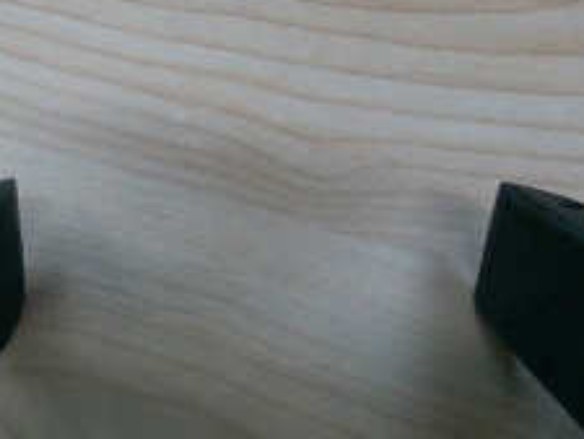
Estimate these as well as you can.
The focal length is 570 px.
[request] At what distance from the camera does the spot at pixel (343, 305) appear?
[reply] 11.1 centimeters.
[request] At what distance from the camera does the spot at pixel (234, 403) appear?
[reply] 10.2 centimeters.
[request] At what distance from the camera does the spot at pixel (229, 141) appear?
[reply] 11.9 centimeters.
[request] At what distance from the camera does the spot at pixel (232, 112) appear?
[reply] 12.2 centimeters.
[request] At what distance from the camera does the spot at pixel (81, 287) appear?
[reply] 10.5 centimeters.
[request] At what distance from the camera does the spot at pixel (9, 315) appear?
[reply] 9.2 centimeters.
